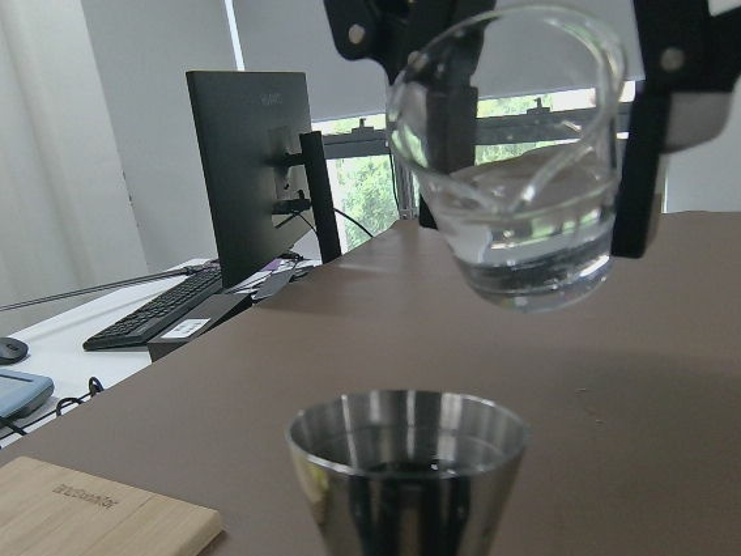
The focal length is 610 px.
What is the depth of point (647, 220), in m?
0.140
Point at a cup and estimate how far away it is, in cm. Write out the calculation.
Location: (522, 212)
Endpoints: (391, 149), (615, 163)
Size in the image = sqrt((615 - 391)^2 + (163 - 149)^2) = 224 px
Physical size: about 4.8 cm
Distance = focal length * physical size / size in the image = 610 * 4.8 / 224 = 13.1 cm
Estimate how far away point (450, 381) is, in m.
0.614
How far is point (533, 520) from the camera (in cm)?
40.7
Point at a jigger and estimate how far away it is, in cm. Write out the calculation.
Location: (405, 552)
Endpoints: (311, 509), (502, 509)
Size in the image = 502 - 311 = 191 px
Physical size: about 3.3 cm
Distance = focal length * physical size / size in the image = 610 * 3.3 / 191 = 10.5 cm
